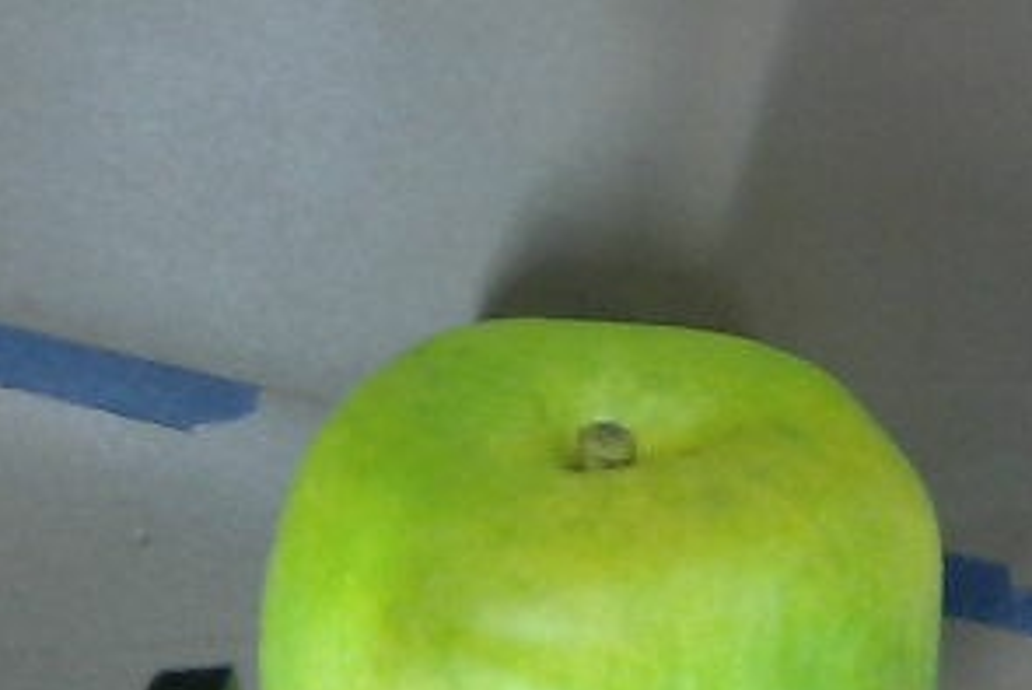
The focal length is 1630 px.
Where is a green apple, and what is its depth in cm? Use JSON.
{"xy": [603, 635], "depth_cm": 16.3}
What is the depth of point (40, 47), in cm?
22.6
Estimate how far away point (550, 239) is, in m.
0.223
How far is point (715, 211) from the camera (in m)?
0.219
